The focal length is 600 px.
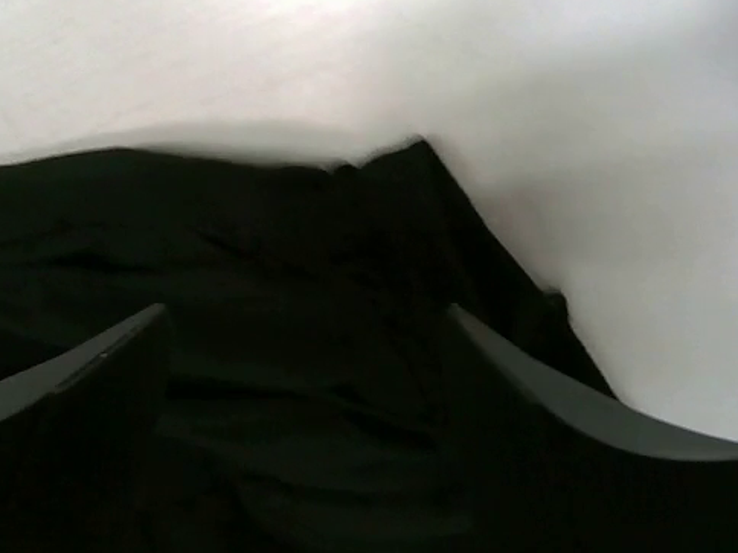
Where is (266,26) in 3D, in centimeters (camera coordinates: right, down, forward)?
(-3.8, -9.3, 21.6)

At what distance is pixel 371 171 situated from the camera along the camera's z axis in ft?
0.717

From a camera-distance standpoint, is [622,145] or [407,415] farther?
[407,415]

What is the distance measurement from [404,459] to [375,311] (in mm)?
65

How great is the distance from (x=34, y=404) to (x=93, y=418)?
20 millimetres

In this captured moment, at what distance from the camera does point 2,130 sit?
25.5 centimetres

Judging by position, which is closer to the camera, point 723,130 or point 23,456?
point 23,456

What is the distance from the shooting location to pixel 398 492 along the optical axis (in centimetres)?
26.1

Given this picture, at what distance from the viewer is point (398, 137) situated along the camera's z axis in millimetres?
226

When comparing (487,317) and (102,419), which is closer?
(102,419)

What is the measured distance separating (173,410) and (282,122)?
13.0 centimetres

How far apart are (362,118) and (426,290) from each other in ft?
0.228

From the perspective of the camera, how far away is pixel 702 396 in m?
0.250

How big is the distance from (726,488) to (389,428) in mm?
205

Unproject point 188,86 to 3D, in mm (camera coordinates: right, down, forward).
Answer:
(-72, -76, 231)

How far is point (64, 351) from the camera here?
0.255 metres

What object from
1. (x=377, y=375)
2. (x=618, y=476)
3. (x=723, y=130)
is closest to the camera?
(x=618, y=476)

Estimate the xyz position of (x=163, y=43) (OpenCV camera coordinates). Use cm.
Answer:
(-8.1, -9.2, 22.5)

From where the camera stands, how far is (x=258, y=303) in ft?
0.785

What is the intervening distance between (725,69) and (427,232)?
0.359 ft

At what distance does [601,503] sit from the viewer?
6.8 cm

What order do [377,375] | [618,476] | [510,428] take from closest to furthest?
[618,476]
[510,428]
[377,375]

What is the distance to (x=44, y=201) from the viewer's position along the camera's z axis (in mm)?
242
